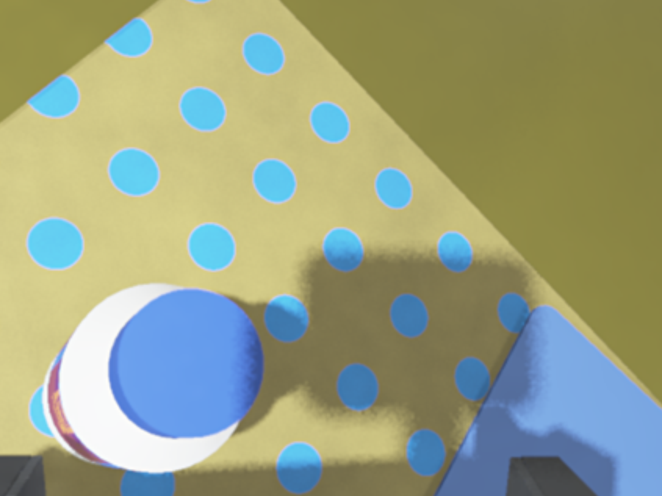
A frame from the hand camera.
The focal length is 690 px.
The picture puts the spot at (255, 63) at a depth of 10.7 in.
The distance from the spot at (255, 63) to the bottle at pixel (154, 379) is 6.7 in.
In camera coordinates, the bottle at pixel (154, 379) has a depth of 5.2 in.
The vector from the spot at (542, 252) to the spot at (509, 442) has a length of 46.6 in.
From the viewpoint of this photo, the spot at (542, 252) is 55.3 in away.
